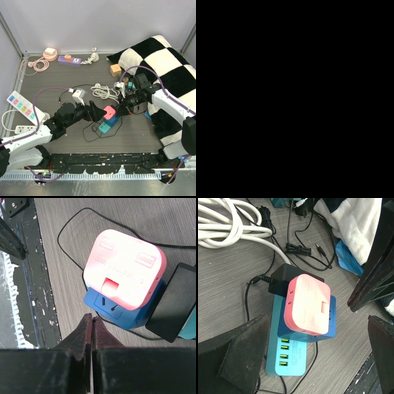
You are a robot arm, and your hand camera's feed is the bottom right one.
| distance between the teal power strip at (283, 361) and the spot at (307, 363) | 7.0 centimeters. |
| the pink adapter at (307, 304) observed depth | 19.5 centimeters. |
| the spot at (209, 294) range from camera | 25.8 centimeters. |
